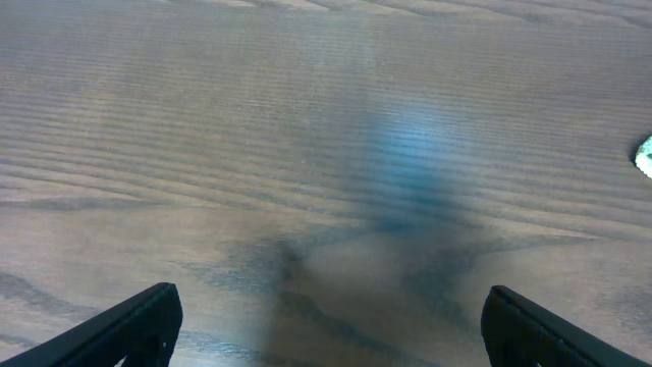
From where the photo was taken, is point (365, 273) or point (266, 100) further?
point (266, 100)

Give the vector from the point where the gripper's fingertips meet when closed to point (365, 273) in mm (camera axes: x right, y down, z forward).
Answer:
(20, 14, 82)

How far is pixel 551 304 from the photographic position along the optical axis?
6.68 inches

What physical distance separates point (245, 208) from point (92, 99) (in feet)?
0.47

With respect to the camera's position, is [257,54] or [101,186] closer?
[101,186]

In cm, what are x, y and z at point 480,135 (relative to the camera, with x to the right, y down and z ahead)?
(9.9, -3.2, 21.5)

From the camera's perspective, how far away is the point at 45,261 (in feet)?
0.60

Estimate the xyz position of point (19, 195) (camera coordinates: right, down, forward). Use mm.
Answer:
(-188, 7, 199)

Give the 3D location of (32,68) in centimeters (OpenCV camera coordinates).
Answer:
(-22.1, -8.6, 24.4)

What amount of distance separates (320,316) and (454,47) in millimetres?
214

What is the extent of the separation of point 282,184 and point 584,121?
0.668 feet

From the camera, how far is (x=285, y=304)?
171mm

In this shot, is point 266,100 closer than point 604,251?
No

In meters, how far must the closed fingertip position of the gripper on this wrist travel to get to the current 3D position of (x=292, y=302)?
0.08

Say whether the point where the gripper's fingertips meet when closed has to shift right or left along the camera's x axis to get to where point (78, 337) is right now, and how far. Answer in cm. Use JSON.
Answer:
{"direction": "left", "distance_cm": 4.7}

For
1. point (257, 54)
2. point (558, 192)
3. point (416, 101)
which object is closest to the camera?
point (558, 192)

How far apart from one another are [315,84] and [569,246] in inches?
7.33

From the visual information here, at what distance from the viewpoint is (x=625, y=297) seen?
0.560ft

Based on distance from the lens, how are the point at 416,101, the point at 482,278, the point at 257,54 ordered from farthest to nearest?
the point at 257,54 > the point at 416,101 > the point at 482,278

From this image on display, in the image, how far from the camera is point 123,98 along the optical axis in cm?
23.1

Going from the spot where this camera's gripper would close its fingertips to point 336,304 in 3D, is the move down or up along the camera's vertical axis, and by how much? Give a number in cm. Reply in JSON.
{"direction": "down", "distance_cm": 2.8}

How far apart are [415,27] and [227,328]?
0.25 m

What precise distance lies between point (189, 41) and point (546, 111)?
0.868 ft

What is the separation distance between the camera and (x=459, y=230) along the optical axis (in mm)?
187

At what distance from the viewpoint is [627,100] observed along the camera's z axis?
22.5 centimetres

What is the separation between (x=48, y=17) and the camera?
26.8 centimetres

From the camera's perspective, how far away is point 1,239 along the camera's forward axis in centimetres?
18.8
